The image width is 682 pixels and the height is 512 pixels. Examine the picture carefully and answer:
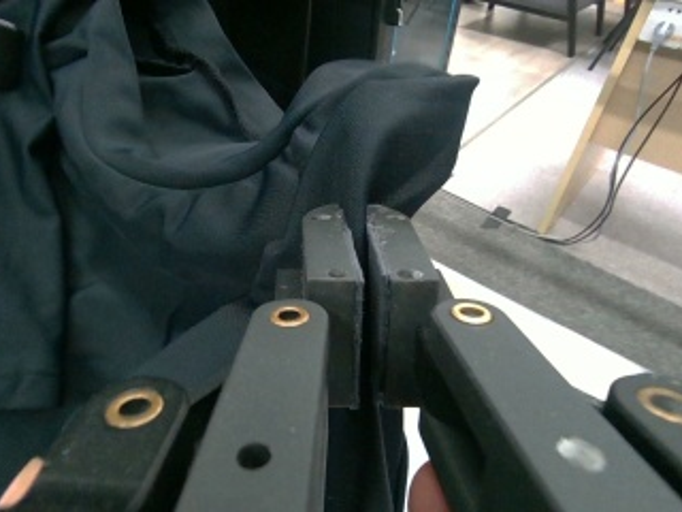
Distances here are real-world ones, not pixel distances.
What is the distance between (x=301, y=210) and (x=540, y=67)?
9.631 feet

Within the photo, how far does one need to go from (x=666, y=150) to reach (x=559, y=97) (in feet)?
4.472

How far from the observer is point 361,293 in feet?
0.274

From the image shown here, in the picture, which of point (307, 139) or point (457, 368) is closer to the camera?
point (457, 368)

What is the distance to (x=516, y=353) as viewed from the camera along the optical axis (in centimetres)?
6.6

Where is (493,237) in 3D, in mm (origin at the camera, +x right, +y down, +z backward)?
(489, -58, -1515)

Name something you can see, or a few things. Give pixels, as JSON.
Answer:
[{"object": "shirt", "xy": [82, 214]}]

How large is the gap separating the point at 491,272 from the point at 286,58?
84.0cm

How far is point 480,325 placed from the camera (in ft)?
0.238

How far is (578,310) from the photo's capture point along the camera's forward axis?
1.308 metres

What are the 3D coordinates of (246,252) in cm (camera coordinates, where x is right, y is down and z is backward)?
(-3.1, -0.1, -14.9)

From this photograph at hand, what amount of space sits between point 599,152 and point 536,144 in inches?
21.59

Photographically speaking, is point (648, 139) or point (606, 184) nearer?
point (648, 139)

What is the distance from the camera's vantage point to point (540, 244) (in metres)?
1.508

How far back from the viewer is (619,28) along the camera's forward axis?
2887mm

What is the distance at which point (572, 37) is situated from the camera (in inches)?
112.93

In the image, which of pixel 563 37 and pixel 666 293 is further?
pixel 563 37

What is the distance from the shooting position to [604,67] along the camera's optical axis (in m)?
2.724
